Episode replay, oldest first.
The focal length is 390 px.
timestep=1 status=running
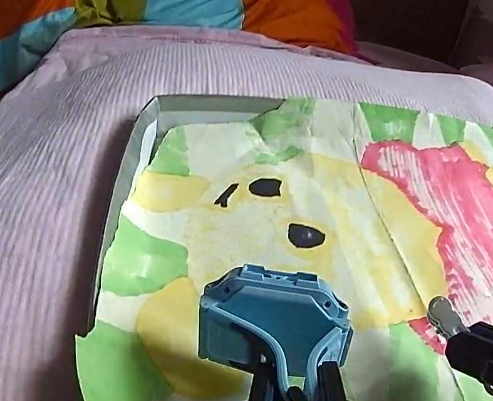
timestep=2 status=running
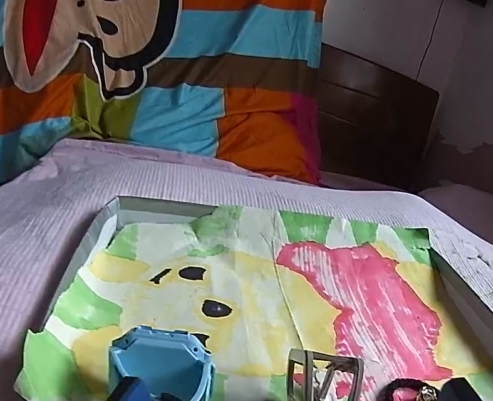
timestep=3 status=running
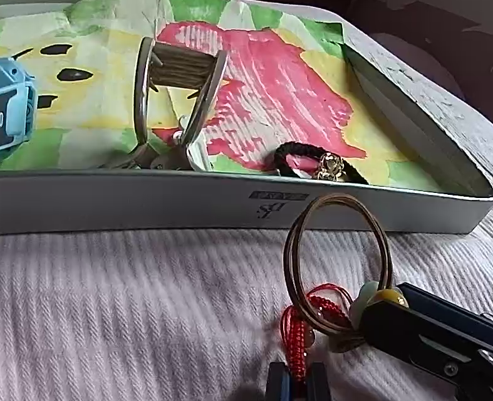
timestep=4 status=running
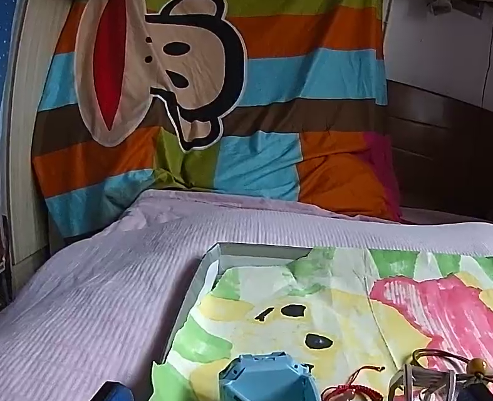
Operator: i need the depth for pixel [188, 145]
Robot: Close to 1.325 m.
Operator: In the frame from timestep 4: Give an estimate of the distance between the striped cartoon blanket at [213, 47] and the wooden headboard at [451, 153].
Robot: Best guess: 1.110 m.
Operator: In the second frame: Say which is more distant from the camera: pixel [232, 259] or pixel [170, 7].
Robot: I'd go with pixel [170, 7].
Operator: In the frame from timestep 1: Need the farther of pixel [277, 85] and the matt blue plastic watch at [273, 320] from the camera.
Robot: Pixel [277, 85] sits farther back.
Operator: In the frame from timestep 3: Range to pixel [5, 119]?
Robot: The camera is 0.116 m from pixel [5, 119].
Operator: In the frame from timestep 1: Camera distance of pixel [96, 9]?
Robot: Looks like 0.939 m.
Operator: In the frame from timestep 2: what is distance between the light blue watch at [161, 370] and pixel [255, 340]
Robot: approx 0.090 m
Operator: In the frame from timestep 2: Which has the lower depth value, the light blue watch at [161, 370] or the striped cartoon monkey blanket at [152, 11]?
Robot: The light blue watch is nearer the lens.
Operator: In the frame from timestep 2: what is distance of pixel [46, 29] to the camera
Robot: 1.045 m.
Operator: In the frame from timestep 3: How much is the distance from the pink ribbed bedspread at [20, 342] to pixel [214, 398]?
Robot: 0.062 m
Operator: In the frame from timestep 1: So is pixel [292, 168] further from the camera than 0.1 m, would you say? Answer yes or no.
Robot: yes
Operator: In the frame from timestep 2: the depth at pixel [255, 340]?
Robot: 0.254 m.
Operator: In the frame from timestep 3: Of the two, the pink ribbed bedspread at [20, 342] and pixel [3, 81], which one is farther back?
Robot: Pixel [3, 81] lies farther out.
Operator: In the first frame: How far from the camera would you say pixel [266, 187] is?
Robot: It's roughly 0.254 m from the lens.
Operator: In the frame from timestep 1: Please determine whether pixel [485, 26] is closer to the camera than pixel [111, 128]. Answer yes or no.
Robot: no
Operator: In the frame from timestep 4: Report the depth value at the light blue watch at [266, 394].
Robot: Approximately 0.200 m.
